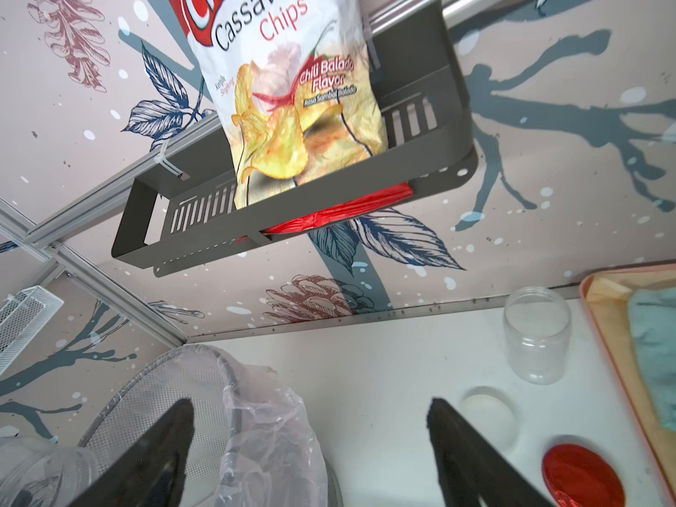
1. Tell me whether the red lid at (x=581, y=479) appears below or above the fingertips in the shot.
In the shot, the red lid at (x=581, y=479) is below the fingertips.
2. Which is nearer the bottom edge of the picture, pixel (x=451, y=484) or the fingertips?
Pixel (x=451, y=484) is closer to the bottom edge than the fingertips.
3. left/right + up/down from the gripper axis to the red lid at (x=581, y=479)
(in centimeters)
The gripper should go 28.8 cm to the right and 24.9 cm down.
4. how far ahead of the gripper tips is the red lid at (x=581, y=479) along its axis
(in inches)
About 4.2 in, forward only.
